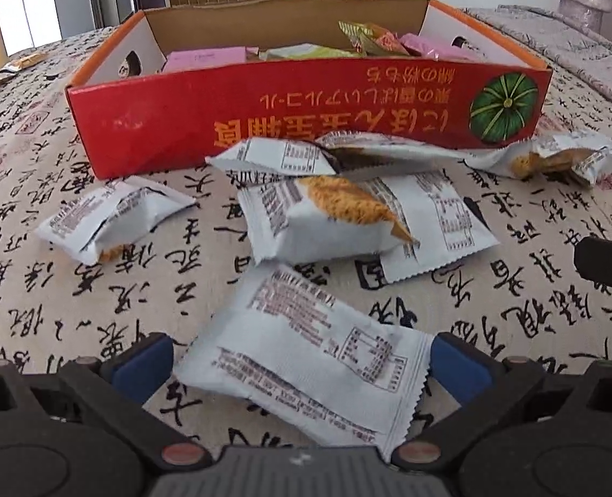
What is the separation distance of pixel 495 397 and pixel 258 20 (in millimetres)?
417

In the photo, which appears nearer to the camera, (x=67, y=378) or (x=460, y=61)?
(x=67, y=378)

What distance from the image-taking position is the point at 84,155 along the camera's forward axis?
268mm

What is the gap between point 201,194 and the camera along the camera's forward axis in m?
0.231

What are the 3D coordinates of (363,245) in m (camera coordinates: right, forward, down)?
(0.025, 0.174, -0.001)

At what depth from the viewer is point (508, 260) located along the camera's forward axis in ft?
0.635

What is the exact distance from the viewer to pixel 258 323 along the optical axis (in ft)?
0.457

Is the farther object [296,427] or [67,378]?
[296,427]

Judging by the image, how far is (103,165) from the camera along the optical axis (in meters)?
0.234

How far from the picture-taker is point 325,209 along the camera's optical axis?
16.2cm

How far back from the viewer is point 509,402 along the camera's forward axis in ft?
0.236

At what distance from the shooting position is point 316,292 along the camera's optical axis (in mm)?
155

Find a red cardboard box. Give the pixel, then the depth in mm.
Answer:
[310, 120], 237 mm

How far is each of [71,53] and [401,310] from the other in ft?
2.005

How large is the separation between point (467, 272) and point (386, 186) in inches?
2.42

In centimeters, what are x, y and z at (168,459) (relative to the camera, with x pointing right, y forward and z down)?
(-2.2, 5.7, 3.5)

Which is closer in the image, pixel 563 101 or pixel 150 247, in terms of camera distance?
pixel 150 247

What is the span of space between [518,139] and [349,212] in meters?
0.190
